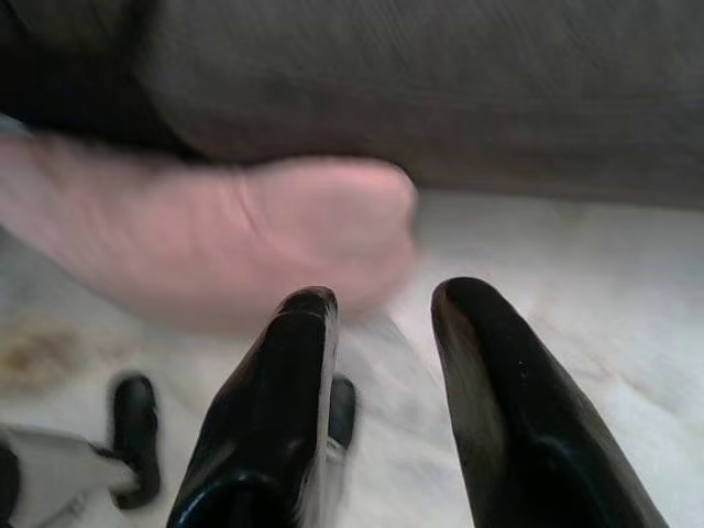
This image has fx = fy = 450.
Operator: Which of these is closer to the viewer: point (441, 44) or point (165, 393)?
Robot: Point (441, 44).
Operator: Which of these is closer to the viewer: point (78, 235) or point (551, 90)?
Robot: Point (551, 90).
Operator: Which of these is closer to the viewer: point (147, 242) or point (684, 474)?
Robot: Point (147, 242).
Operator: distance from camera to point (426, 441)?
Robot: 62.8 cm.
